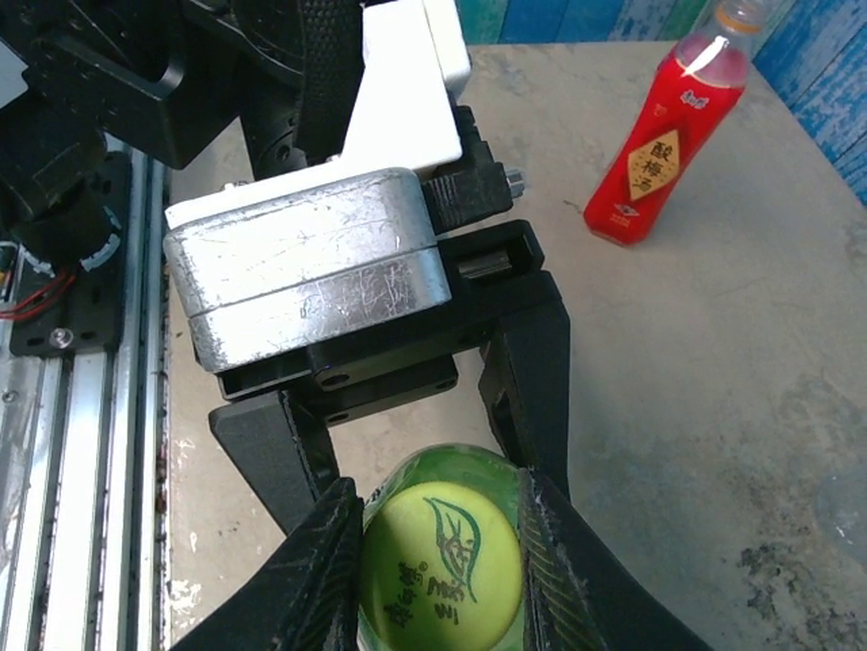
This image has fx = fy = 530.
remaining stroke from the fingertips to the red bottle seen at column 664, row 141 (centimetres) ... 34.9
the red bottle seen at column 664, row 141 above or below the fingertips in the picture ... above
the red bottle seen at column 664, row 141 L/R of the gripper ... right
